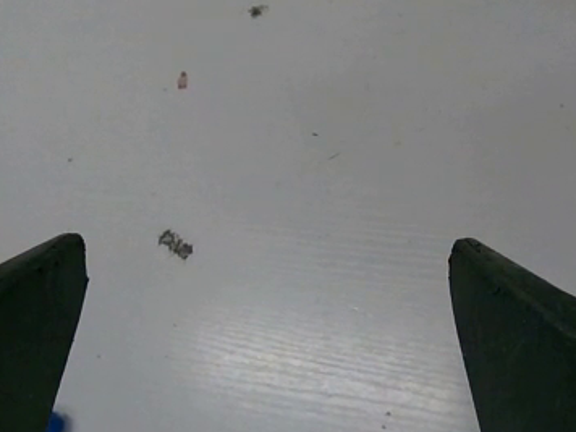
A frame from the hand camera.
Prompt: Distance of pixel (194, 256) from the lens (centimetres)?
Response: 39.5

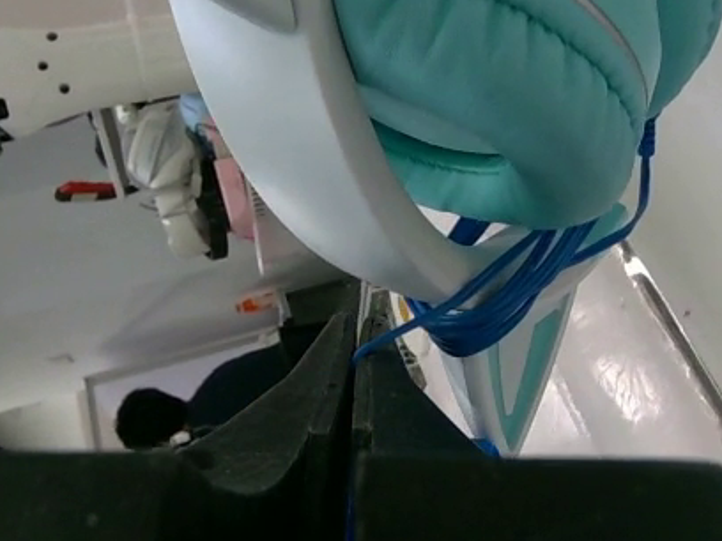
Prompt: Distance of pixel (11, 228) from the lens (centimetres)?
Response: 280.4

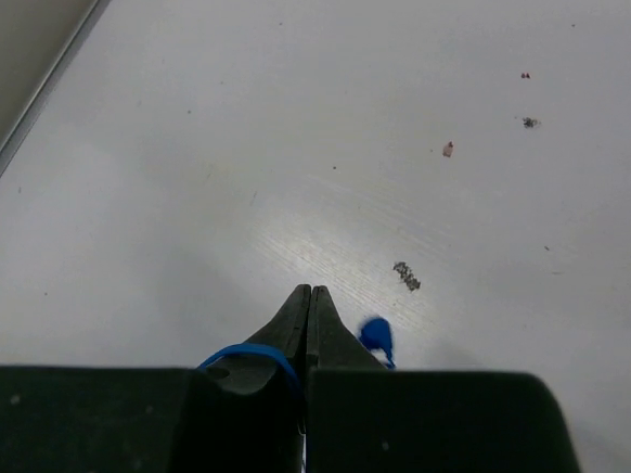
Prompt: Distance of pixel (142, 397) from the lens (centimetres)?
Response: 3.3

